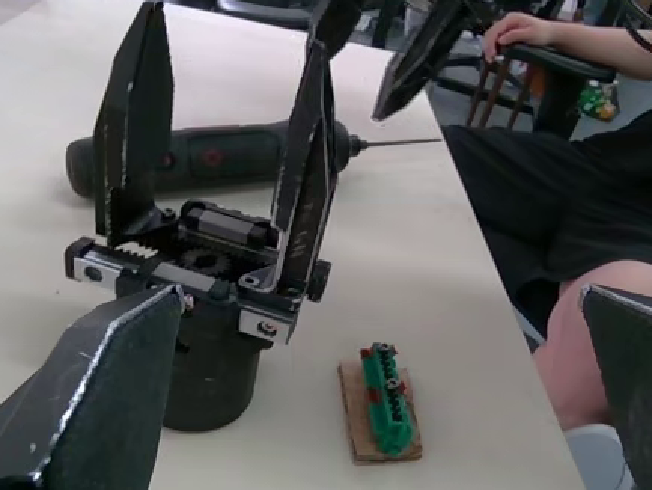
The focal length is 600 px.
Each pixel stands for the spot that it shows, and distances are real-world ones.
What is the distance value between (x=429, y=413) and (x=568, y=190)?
80.5cm

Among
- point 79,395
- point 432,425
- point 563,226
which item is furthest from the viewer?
point 563,226

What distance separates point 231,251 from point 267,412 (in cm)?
6.6

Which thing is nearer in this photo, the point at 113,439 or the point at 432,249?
the point at 113,439

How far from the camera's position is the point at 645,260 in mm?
845

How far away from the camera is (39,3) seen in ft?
1.919

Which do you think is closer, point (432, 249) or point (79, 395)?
point (79, 395)

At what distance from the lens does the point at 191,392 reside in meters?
0.201

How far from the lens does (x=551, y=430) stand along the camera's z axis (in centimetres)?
24.8

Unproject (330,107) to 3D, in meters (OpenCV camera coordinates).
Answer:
(0.001, -0.039, 0.169)

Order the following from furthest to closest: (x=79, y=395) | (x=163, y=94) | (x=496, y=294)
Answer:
1. (x=496, y=294)
2. (x=163, y=94)
3. (x=79, y=395)

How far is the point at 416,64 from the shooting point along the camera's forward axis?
0.362m

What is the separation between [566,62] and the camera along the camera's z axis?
1.006 m

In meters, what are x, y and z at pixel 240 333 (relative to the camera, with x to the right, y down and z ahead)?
(-0.028, 0.028, 0.189)

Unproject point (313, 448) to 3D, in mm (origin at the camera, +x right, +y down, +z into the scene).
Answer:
(-5, 76, 219)

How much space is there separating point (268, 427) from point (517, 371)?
123 millimetres

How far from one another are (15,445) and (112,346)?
0.055 ft

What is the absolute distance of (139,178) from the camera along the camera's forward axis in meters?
0.188

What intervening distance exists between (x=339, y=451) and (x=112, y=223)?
115mm

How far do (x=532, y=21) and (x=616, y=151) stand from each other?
266 mm

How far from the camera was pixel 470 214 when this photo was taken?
0.396 metres

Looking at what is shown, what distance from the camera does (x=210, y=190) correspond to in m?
0.360

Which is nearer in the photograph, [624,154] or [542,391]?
[542,391]
